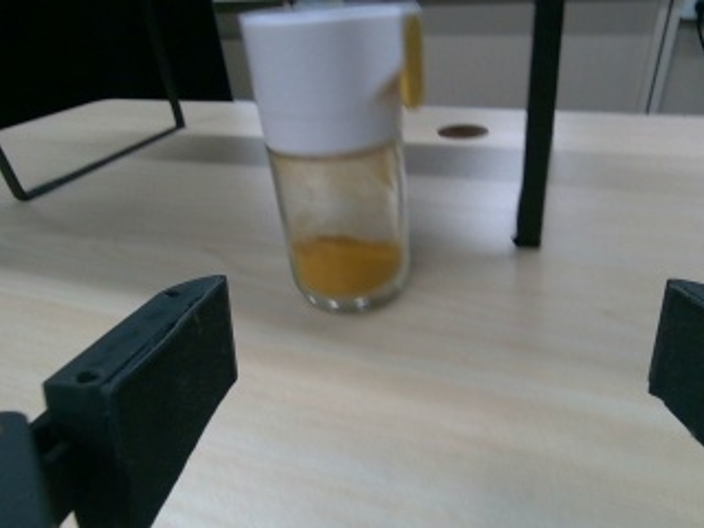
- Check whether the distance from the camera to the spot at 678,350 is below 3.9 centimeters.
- No.
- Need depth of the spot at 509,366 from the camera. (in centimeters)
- 22 centimeters.
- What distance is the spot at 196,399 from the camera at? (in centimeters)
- 8 centimeters.
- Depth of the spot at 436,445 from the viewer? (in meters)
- 0.18 meters.
